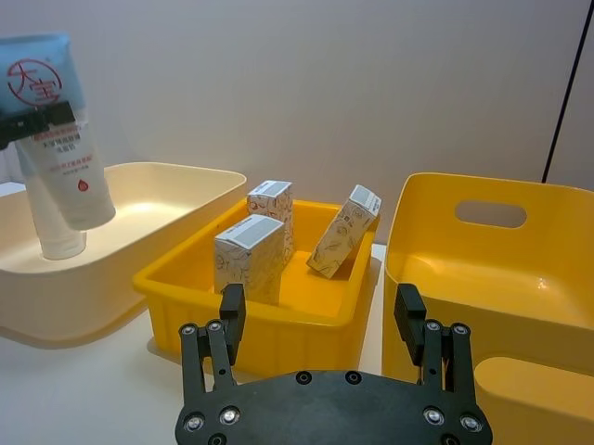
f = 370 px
<question>How far is point x=337, y=287 from where the picture was taken (centimeters)? Digits only.</question>
<answer>41.4</answer>
<question>Give the depth of point x=476, y=352 relative to the camera. Give it in centimeters. Digits only.</question>
<answer>19.7</answer>
<question>What distance separates point x=102, y=189 from point x=168, y=258 (centimeters)? Digits only.</question>
<answer>11.9</answer>
<question>Need to know the nearer one: point x=267, y=27 or point x=168, y=258.</question>
<answer>point x=168, y=258</answer>
<question>How far from the camera would you say point x=548, y=102 is (centimeters)? Digits only.</question>
<answer>40.4</answer>
<question>What distance separates point x=548, y=20 from the camera (centimeters)? Digits only.</question>
<answer>37.8</answer>
